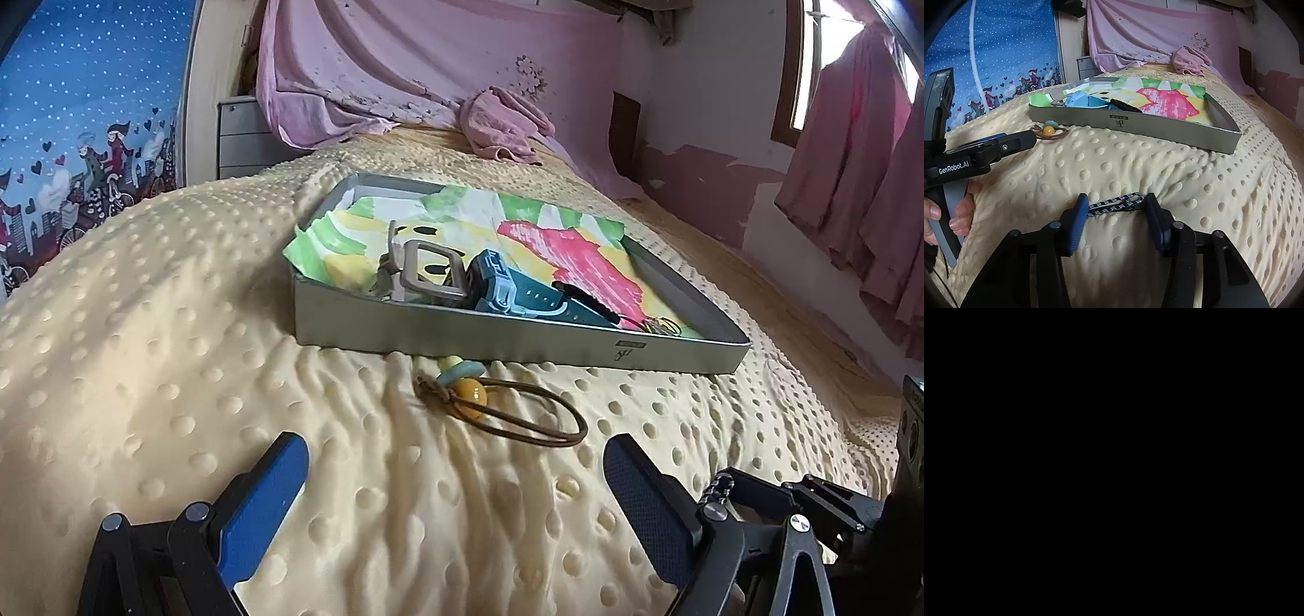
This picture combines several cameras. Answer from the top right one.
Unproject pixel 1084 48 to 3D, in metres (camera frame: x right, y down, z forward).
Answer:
(-0.335, -1.222, 1.233)

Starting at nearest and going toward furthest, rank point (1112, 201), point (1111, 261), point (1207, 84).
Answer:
point (1111, 261), point (1112, 201), point (1207, 84)

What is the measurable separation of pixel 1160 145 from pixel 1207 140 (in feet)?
0.200

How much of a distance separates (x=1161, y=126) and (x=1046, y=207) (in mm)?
149

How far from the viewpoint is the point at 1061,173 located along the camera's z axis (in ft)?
0.440

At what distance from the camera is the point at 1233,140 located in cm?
13.8

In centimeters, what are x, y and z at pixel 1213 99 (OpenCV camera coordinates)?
(22.6, -14.0, 25.9)

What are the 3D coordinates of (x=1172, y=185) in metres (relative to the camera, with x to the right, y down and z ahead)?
(0.049, 0.021, 0.116)

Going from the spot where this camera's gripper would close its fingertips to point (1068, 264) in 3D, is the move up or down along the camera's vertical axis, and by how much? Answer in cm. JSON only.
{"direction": "down", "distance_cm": 3.3}

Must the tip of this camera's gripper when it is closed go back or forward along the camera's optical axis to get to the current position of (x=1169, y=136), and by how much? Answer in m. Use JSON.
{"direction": "forward", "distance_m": 0.039}

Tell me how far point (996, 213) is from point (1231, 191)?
0.748ft

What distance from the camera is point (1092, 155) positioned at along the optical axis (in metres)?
0.147

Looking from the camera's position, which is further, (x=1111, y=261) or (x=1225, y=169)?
(x=1225, y=169)

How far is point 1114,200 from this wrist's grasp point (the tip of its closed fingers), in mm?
18

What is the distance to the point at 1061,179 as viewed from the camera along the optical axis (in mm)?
130

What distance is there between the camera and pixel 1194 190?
0.107m

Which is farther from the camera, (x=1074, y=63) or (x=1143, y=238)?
(x=1074, y=63)

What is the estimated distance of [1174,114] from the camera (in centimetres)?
24.3

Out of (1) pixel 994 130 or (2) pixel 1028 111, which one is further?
(2) pixel 1028 111

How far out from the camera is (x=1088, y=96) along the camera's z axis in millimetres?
220

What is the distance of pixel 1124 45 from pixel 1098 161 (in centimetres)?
145.4

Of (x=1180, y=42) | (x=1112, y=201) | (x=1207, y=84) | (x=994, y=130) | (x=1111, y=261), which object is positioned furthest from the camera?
(x=1180, y=42)

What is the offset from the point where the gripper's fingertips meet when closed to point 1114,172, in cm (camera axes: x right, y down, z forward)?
(-0.2, -2.5, 0.4)

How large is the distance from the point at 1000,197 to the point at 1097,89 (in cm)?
35.6

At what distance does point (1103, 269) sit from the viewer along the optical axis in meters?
0.072

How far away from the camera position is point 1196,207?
0.316 ft

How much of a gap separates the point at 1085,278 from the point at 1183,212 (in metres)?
0.082
